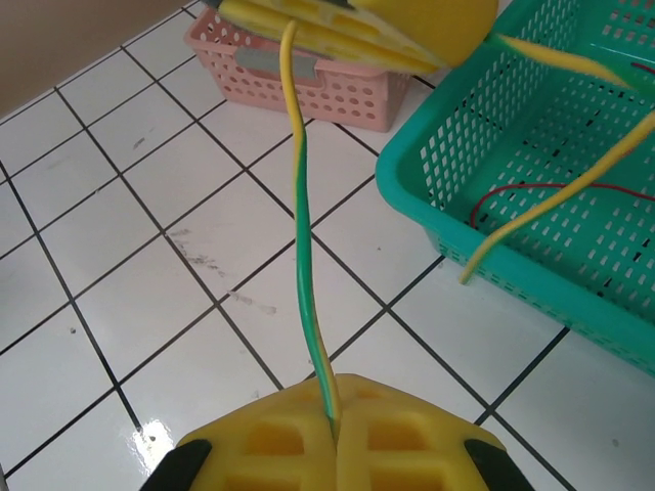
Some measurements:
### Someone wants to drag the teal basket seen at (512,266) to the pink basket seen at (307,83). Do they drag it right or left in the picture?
left

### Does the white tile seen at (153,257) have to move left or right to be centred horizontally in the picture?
right

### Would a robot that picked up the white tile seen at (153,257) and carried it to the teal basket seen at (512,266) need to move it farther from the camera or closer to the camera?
closer

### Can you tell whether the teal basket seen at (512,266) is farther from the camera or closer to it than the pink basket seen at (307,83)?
closer

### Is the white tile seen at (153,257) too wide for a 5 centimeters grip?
yes

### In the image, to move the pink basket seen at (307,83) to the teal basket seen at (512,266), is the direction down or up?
down

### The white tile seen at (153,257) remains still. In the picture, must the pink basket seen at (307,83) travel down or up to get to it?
down

